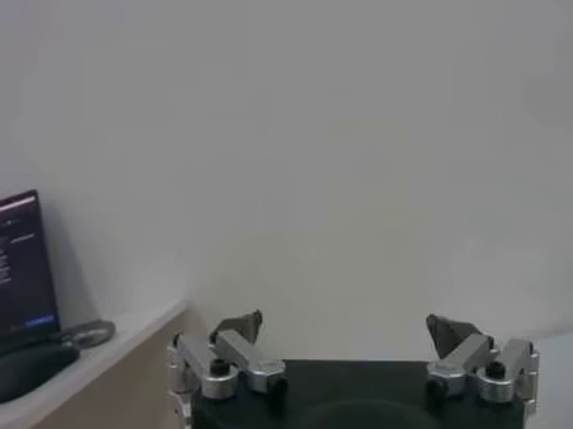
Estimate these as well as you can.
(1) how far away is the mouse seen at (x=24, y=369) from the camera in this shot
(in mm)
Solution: 486 millimetres.
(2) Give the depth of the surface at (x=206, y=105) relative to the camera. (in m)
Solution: 0.665 metres.
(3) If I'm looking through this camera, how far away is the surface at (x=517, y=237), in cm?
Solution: 58.1 centimetres.
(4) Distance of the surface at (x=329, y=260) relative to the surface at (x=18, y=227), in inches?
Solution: 20.4 inches.
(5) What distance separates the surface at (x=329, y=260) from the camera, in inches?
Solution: 25.7 inches.
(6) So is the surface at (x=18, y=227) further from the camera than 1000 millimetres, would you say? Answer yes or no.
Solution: No.
